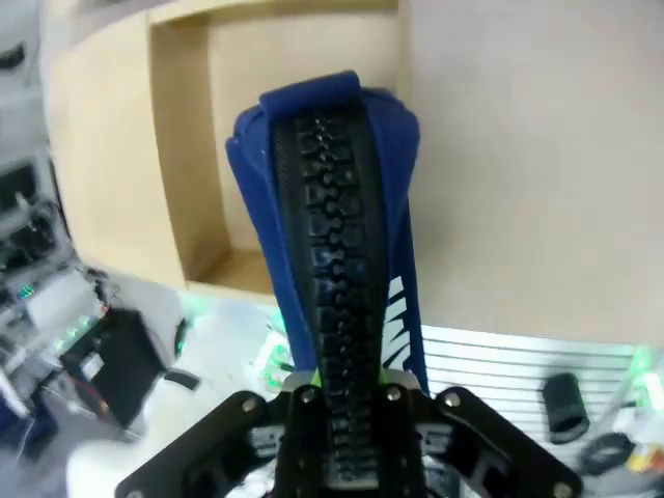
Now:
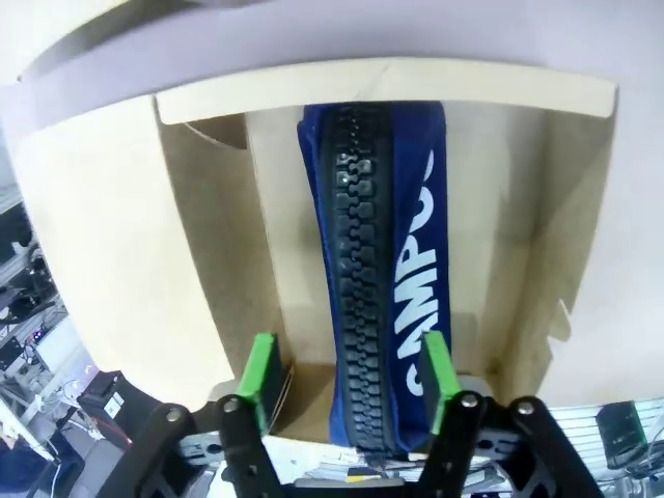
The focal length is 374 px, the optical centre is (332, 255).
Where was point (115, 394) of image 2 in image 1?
[96, 356]
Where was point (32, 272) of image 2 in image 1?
[34, 230]
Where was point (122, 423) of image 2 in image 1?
[99, 386]
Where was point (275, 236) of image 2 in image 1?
[221, 136]
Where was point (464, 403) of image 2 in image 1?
on the gripper
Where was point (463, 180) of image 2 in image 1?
hidden
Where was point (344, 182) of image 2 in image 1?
moved
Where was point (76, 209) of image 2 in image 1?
[87, 101]
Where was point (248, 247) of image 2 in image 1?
[198, 136]
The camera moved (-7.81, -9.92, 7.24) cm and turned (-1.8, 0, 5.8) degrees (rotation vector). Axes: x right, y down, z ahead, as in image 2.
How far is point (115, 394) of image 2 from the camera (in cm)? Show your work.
Same point in image 1: (96, 356)
Lens distortion: too large to triangulate
Depth ≈ 151.0 cm
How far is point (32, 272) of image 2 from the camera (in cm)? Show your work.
Same point in image 1: (34, 230)
Lens distortion: too large to triangulate
Depth ≈ 137.0 cm
